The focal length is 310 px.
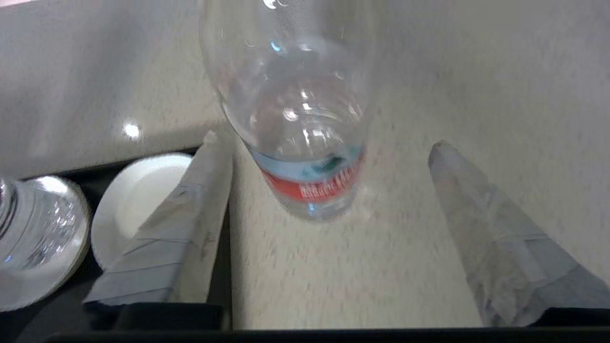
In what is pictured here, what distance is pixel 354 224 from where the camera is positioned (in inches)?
8.34

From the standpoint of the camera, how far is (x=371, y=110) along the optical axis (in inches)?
9.65

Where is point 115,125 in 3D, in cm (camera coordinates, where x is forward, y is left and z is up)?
(28.1, 17.8, 4.4)

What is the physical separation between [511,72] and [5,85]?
47.6 centimetres

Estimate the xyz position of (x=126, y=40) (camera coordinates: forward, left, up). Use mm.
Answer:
(319, 190, 140)

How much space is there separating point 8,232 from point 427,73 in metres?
0.326

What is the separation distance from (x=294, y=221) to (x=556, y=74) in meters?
0.229

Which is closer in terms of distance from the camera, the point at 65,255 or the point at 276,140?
the point at 276,140

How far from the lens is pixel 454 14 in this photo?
0.269 m

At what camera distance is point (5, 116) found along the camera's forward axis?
0.984 feet

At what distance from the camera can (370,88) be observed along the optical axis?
0.253m

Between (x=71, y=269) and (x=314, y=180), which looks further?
(x=71, y=269)

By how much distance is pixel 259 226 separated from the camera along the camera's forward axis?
8.72 inches

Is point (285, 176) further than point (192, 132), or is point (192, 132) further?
point (192, 132)

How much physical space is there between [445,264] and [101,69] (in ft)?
1.173

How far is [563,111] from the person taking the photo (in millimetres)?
220

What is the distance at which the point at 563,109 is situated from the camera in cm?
22.0
